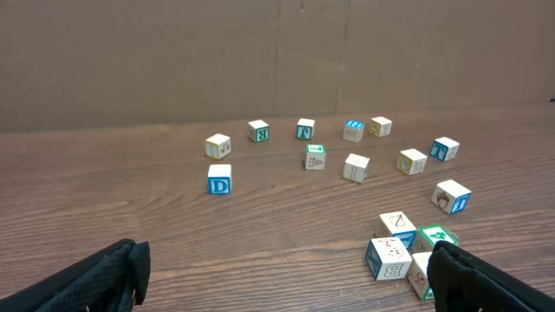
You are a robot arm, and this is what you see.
### Sweeping your eyes right to left across the picture, which one do you see second, the white-and-blue cube at x=220, y=187 or the pale cube at x=357, y=163?
the white-and-blue cube

### Which is horizontally closer to the image's right edge, the white-and-blue cube at x=220, y=187 or the pale cube at x=357, y=163?
the pale cube

